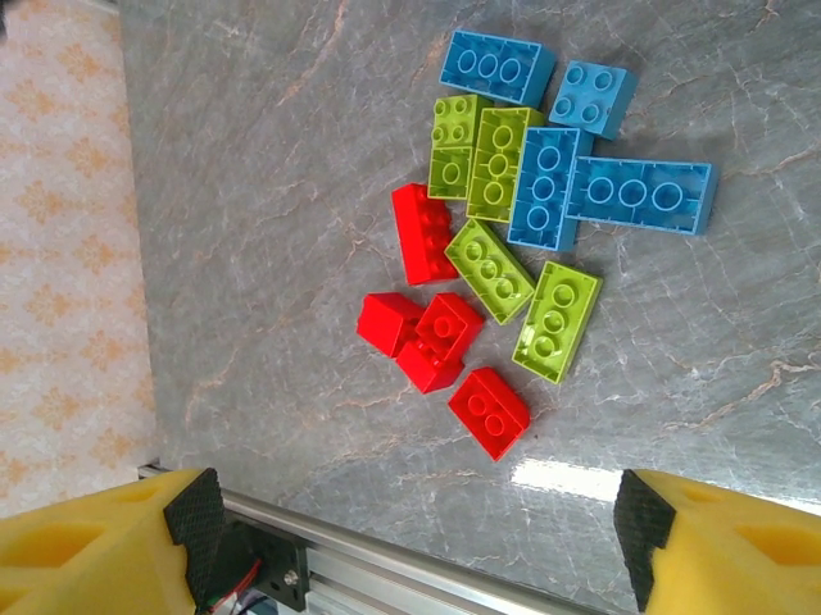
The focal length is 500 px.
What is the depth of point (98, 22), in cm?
75.5
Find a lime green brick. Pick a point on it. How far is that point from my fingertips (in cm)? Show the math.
Where the fingertips would meet: at (417, 491), depth ≈ 9.3 cm
Lime green brick: at (480, 256), depth ≈ 31.1 cm
Ahead = object depth − fingertip depth = 31.1 − 9.3 = 21.8 cm
Right of the fingertips ≈ 4.0 cm
Down from the fingertips ≈ -6.4 cm
Distance = √(ahead² + right² + down²) = √(21.8² + 4.0² + (-6.4)²) = 23.1 cm
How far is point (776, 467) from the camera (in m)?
0.23
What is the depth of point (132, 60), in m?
0.68
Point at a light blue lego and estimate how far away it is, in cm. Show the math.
Pixel: (597, 92)
Edges: (560, 86), (626, 108)
Apparent span = √((626 − 560)² + (108 − 86)²) = 70 px
True span ≈ 3.6 cm
Distance = focal length × true span / apparent span = 500 × 3.6 / 70 = 25.7 cm
